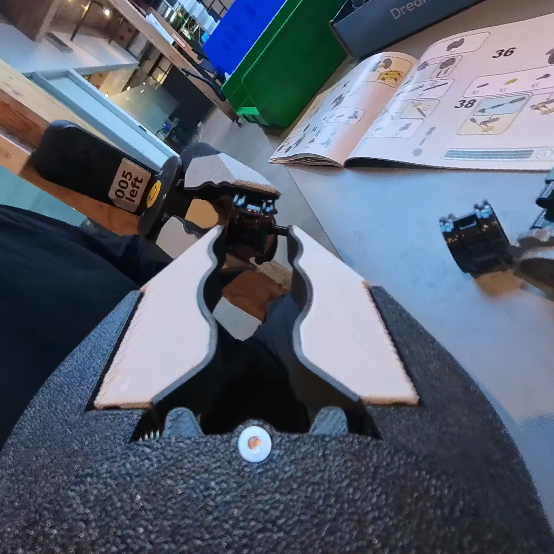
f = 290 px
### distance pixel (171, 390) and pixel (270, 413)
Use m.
0.224 m or so.

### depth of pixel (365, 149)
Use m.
0.251 m.

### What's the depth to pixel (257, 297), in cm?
Depth: 110.5 cm.

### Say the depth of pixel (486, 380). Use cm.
It's 13.1 cm away.

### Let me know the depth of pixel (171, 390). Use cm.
About 6.4 cm.

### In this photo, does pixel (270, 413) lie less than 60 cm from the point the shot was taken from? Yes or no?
Yes.

